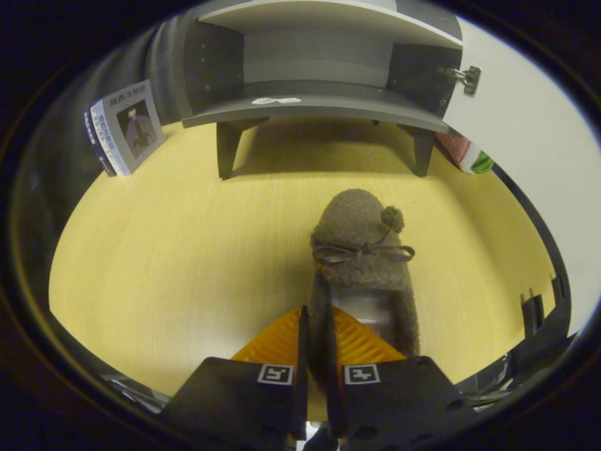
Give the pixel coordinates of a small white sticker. <270, 100>
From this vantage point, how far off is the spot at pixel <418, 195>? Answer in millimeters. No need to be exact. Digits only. 284
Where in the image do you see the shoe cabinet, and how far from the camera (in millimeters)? <316, 101>, 209 millimetres
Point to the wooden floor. <166, 263>
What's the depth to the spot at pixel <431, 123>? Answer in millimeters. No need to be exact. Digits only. 205
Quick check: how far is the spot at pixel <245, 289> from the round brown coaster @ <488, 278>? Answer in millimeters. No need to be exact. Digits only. not in the image
